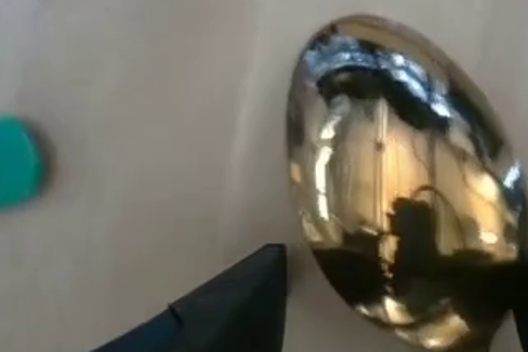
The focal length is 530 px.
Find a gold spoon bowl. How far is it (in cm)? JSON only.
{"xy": [403, 224], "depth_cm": 9.4}
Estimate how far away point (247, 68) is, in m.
0.112
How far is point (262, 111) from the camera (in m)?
0.112
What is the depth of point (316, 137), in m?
0.097
